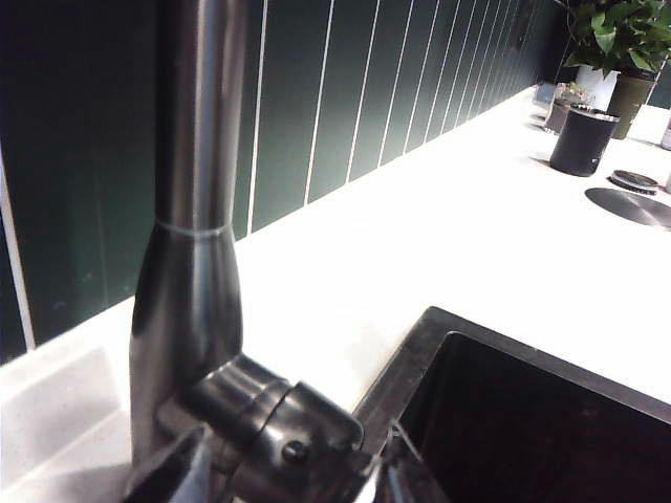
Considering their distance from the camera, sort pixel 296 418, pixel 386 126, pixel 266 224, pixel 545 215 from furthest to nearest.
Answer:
pixel 545 215 > pixel 386 126 > pixel 266 224 > pixel 296 418

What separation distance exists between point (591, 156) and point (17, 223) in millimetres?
873

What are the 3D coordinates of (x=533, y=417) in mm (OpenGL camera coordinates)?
(143, -125, -363)

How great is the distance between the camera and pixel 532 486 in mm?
381

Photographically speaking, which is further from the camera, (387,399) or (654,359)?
(654,359)

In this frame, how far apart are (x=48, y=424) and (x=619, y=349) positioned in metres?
0.402

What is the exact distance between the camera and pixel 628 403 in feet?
1.102

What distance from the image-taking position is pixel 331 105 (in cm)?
37.5

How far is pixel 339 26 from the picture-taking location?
0.342 m

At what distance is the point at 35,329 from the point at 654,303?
52.1 cm

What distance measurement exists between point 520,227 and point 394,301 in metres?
0.272

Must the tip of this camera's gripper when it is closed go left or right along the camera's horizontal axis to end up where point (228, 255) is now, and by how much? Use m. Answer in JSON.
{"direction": "left", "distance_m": 0.030}

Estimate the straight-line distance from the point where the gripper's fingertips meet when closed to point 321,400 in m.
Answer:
0.075

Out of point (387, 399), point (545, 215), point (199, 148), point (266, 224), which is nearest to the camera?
point (199, 148)

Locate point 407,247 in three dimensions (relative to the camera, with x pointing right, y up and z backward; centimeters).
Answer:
(6.5, 0.5, -49.4)

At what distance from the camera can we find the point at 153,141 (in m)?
0.223

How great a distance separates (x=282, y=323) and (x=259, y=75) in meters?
0.172

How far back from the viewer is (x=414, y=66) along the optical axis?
505 millimetres

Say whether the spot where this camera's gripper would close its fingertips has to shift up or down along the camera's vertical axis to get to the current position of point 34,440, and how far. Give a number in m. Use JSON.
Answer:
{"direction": "down", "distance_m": 0.045}

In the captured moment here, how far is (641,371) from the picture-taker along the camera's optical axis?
0.375 m

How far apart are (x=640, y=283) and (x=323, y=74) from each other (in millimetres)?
407

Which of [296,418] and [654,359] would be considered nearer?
[296,418]

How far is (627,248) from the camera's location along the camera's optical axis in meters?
0.594

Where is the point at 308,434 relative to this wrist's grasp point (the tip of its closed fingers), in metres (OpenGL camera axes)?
(-0.002, -0.021, -0.059)

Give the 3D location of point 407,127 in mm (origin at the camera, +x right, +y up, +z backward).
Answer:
(73, 147, -556)

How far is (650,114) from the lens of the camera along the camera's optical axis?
1.296m

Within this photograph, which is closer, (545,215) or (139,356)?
(139,356)
